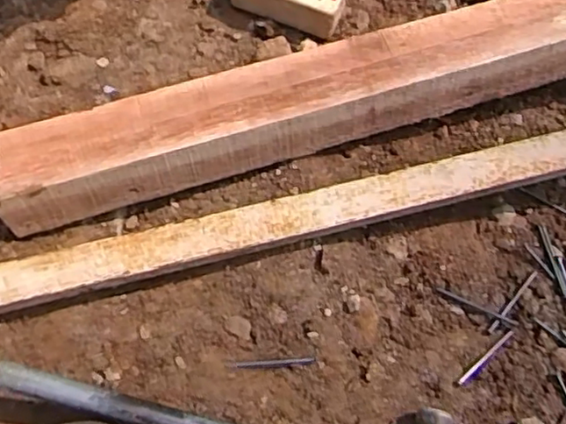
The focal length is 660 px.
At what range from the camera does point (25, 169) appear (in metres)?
0.541

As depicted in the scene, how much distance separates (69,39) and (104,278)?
284 mm

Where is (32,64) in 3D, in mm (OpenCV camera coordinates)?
(-252, -149, 675)

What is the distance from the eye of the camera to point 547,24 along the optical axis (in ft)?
1.903

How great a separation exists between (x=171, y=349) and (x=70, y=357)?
0.259ft

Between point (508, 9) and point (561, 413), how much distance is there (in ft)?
1.250

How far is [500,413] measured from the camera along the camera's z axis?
20.41 inches

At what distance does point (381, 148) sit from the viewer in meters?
0.627

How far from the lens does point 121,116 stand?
0.596 metres

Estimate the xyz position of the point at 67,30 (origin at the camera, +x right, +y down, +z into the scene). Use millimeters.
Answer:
(-219, -185, 681)

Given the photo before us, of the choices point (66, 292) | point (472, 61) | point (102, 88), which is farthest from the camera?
point (102, 88)

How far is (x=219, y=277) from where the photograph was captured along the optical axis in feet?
1.833

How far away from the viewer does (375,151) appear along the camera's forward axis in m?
0.625

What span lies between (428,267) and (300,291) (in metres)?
0.119

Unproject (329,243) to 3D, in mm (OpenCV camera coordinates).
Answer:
(41, 27, 571)

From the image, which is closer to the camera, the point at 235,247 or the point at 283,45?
the point at 235,247

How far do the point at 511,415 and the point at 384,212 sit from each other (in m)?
0.191

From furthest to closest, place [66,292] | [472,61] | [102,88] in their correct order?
[102,88], [472,61], [66,292]

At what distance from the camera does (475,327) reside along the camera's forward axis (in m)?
0.559

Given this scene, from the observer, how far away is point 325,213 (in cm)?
54.2

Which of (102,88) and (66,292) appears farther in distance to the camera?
(102,88)

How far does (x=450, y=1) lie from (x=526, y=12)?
14.3 cm

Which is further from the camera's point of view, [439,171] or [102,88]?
[102,88]
